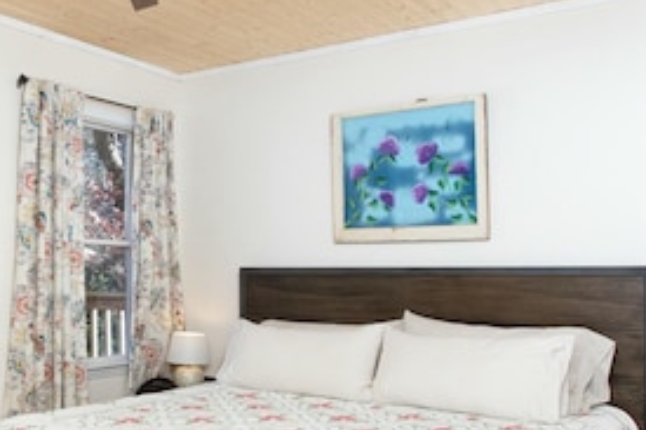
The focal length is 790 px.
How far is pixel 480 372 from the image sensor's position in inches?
142

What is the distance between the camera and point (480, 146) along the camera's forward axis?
172 inches

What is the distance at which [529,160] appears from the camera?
4.32 meters

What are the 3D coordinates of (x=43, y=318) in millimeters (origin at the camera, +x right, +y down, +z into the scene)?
(-1517, 557, 4079)

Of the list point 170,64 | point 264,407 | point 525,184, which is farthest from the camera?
point 170,64

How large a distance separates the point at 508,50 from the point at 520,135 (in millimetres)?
442

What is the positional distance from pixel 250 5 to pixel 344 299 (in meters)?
1.69

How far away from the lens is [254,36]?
15.1 feet

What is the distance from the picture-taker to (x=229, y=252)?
513 centimetres

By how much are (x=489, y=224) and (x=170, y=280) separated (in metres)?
2.01

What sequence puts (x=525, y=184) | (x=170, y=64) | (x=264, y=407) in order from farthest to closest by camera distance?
(x=170, y=64), (x=525, y=184), (x=264, y=407)

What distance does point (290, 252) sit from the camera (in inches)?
194

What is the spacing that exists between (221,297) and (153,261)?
52 cm

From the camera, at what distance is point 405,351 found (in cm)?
388

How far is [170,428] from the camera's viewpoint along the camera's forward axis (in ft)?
9.85

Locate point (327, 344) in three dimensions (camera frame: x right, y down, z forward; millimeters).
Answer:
(16, 668, 4089)

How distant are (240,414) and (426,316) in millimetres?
1357

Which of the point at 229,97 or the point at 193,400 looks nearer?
the point at 193,400

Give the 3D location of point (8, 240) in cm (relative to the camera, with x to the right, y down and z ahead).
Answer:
(-168, 13, 402)

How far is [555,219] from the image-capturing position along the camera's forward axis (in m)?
4.24

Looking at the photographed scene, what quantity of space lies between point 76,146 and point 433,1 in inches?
79.6

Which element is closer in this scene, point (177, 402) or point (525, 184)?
point (177, 402)
